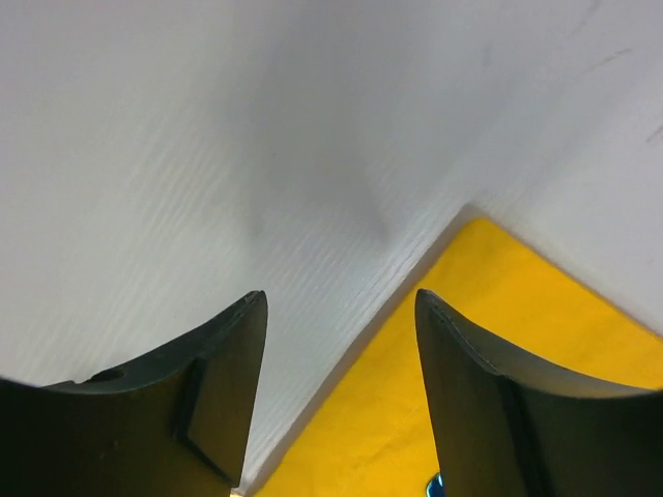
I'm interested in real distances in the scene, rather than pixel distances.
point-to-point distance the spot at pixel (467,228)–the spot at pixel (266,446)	15.5 centimetres
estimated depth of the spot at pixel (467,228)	17.4 centimetres
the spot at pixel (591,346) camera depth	19.5 centimetres
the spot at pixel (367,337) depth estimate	19.2 centimetres
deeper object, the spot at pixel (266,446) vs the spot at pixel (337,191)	The spot at pixel (266,446)
